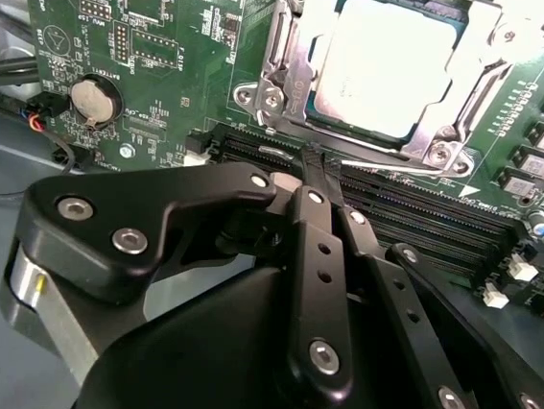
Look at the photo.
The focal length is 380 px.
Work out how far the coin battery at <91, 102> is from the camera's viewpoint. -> Its depth is about 17.0 cm.
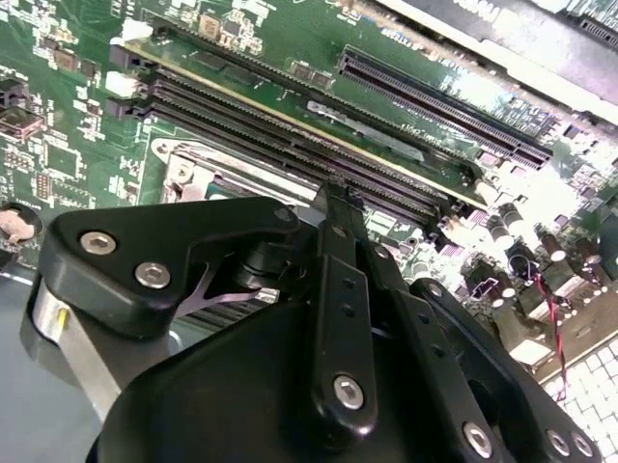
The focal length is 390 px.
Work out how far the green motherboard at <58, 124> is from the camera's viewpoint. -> Its depth is about 17.2 cm.
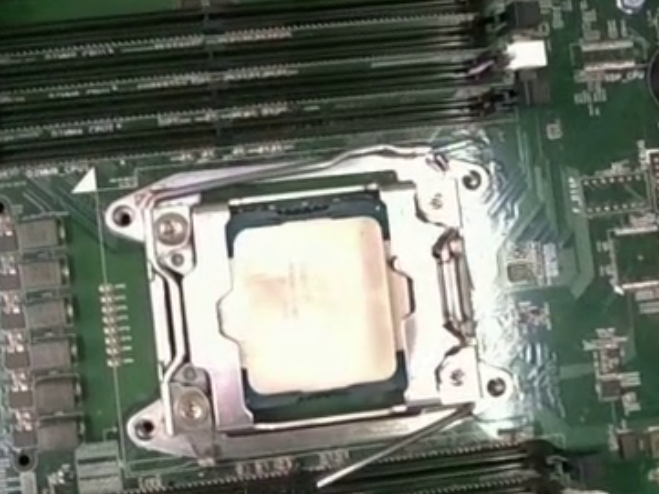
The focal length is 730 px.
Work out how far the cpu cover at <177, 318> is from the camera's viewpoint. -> Its depth is about 18.3 cm.
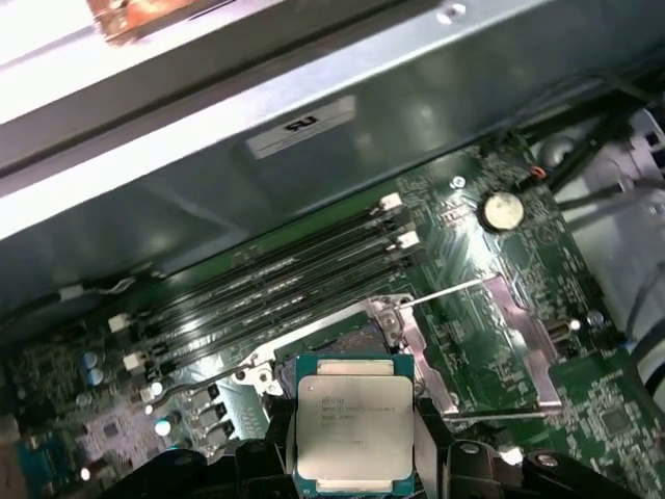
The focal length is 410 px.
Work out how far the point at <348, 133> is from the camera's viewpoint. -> Its depth is about 13.1 cm.
